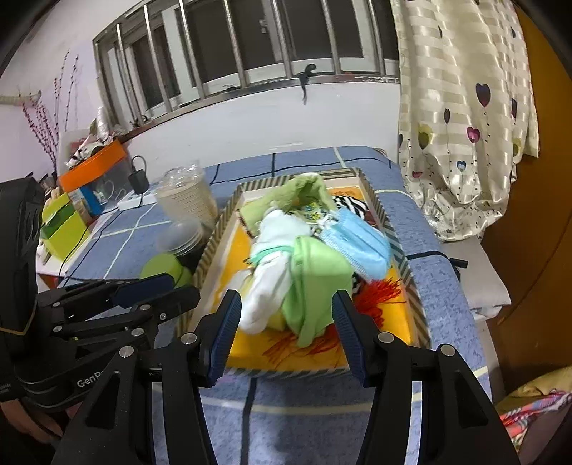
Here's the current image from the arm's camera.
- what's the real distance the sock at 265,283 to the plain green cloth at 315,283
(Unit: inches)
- Around 1.7 in, point to point.
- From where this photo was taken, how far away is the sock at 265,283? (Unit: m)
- Around 0.184 m.
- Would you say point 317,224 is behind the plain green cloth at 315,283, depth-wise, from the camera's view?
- Yes.
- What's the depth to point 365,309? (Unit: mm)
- 183 mm.
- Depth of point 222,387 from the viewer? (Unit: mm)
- 164 mm, roughly.
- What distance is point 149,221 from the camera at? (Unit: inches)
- It's 17.3 in away.
